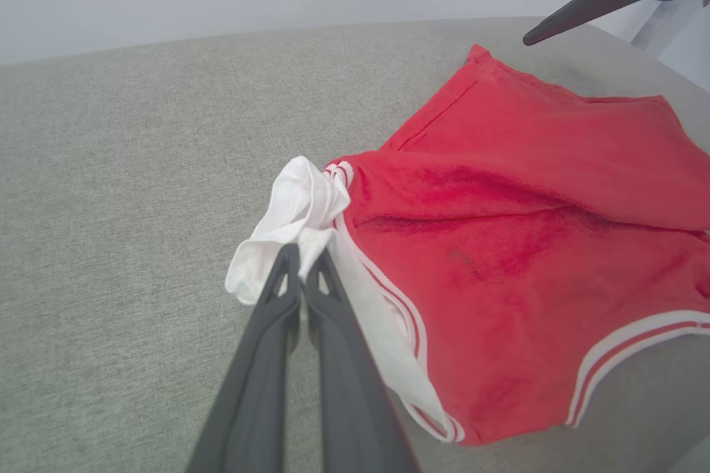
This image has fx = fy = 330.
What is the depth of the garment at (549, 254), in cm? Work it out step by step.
Actual size ≈ 24.1 cm
Edges: (438, 91), (622, 360)
Size in the image = sqrt((622 - 438)^2 + (360 - 91)^2) = 326 px
Distance from the camera = focal length * actual size / size in the image = 330 * 24.1 / 326 = 24.4 cm
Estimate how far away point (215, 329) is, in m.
0.170
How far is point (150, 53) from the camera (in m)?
0.328
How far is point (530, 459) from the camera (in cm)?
15.8
